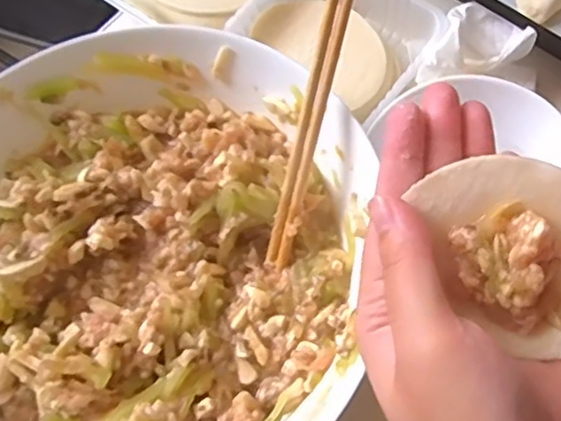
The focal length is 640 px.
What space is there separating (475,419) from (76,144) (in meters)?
0.242

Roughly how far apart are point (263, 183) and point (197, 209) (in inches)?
1.30

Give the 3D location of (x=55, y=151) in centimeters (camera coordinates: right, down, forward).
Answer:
(-10.7, -3.0, 34.4)

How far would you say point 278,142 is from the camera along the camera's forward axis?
333mm

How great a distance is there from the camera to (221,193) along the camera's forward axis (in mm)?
319

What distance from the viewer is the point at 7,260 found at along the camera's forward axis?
31.3 centimetres

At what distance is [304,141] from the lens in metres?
0.295

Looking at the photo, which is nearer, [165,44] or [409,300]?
[409,300]

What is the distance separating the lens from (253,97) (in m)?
0.329

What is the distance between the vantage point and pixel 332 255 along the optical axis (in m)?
0.303

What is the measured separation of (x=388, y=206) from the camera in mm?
212

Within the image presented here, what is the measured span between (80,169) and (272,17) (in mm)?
137

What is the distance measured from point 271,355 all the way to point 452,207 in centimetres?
11.8

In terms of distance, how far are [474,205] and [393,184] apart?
29mm

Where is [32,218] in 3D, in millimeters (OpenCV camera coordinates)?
(-110, 3, 324)

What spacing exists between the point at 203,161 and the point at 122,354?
3.84 inches

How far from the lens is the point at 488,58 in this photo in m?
0.343

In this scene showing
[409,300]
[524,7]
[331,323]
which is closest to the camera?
[409,300]

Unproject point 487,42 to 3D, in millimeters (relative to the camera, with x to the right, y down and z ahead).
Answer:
(120, -98, 353)

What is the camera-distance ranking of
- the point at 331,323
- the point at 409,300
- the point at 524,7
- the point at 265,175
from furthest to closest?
the point at 524,7
the point at 265,175
the point at 331,323
the point at 409,300

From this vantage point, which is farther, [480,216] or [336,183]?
[336,183]

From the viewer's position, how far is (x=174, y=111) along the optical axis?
0.349 metres

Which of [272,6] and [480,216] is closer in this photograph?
[480,216]
